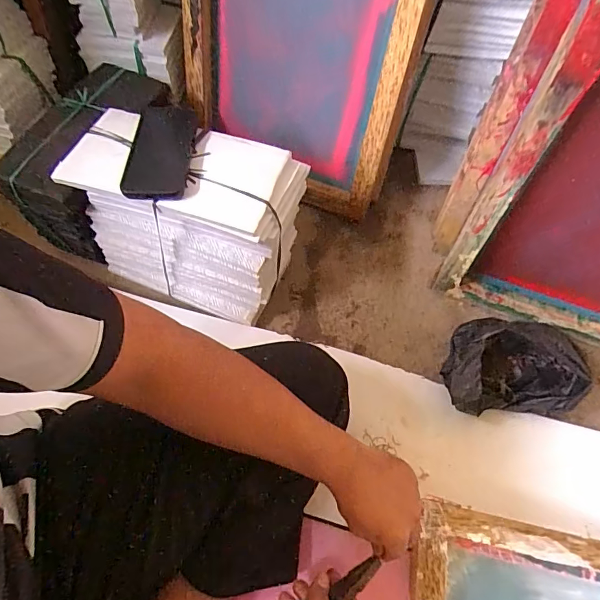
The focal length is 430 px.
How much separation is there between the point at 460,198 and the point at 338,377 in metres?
0.371

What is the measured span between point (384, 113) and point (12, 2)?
0.606 m

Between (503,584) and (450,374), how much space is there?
0.889ft

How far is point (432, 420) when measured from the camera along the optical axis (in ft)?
2.124

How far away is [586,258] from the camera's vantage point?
24.55 inches

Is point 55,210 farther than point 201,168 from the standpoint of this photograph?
Yes

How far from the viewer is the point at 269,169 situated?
57.9 cm

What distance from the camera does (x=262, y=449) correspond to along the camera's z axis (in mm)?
435

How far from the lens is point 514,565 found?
1.831 ft

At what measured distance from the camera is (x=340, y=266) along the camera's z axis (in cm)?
78.6

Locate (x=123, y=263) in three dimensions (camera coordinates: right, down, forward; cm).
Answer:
(-29.0, -6.0, 70.5)

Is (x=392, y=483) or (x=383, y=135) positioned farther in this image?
(x=383, y=135)

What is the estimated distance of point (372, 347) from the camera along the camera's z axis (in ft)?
2.349

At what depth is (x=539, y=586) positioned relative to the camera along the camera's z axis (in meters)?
0.546

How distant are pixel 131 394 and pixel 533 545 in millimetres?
518

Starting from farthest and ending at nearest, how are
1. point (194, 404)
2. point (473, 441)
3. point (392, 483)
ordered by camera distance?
1. point (473, 441)
2. point (392, 483)
3. point (194, 404)

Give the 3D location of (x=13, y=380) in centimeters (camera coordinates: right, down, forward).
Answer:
(-20.5, 5.7, 30.7)

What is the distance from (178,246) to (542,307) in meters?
0.594

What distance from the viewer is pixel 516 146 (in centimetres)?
49.7

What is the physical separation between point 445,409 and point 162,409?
1.433 feet

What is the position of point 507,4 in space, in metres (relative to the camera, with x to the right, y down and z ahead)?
(0.305, -0.433, 0.630)

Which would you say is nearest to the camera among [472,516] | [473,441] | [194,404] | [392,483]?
[194,404]
